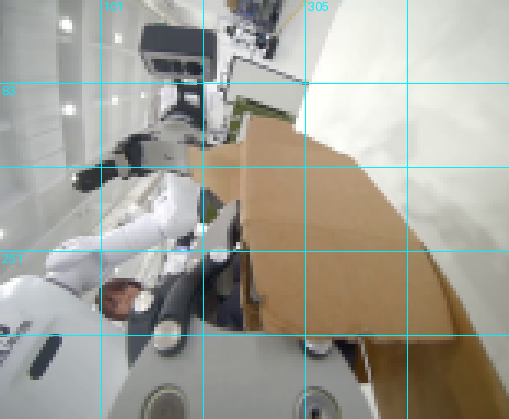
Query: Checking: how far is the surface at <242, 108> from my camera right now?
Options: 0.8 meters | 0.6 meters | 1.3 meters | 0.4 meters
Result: 0.8 meters
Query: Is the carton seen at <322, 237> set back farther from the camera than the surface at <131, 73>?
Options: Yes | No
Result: No
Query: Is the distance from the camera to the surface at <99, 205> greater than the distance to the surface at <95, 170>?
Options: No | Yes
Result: Yes
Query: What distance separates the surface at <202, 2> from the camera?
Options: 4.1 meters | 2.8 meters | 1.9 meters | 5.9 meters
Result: 4.1 meters
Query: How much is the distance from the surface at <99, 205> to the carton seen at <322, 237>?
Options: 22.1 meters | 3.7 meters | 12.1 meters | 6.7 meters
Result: 6.7 meters
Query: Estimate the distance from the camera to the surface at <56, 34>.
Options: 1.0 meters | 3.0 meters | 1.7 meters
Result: 3.0 meters
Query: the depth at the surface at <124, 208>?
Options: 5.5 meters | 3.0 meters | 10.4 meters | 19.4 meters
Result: 5.5 meters
